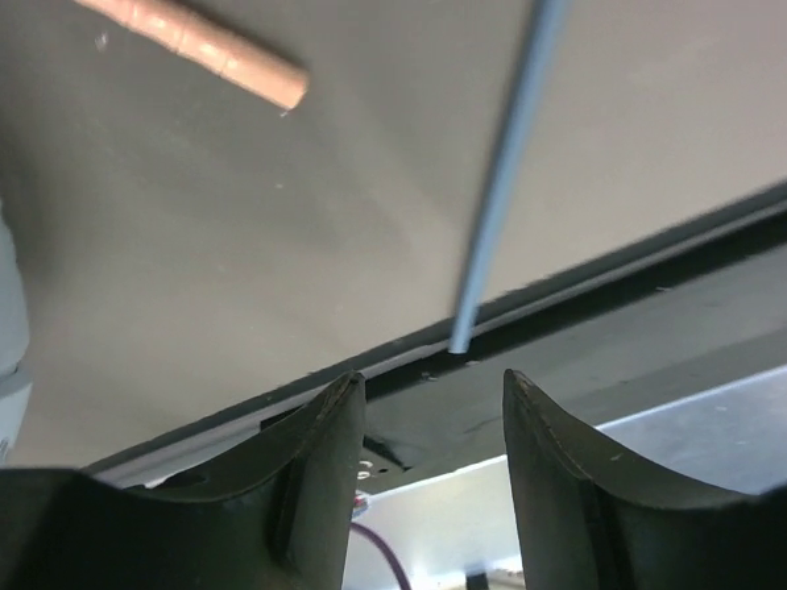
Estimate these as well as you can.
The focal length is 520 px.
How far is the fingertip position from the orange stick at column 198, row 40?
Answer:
10 cm
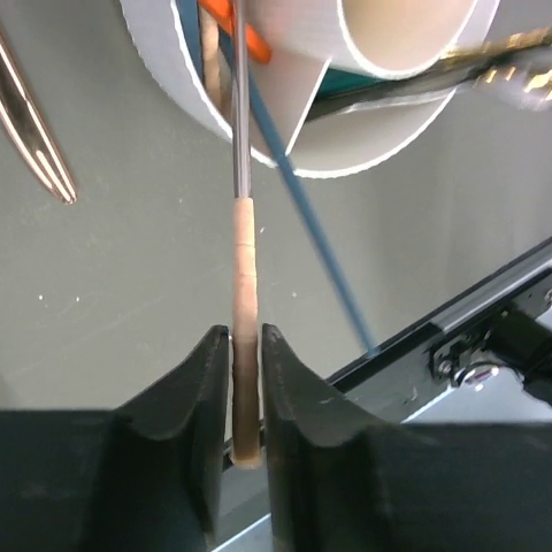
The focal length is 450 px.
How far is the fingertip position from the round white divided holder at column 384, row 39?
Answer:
12 cm
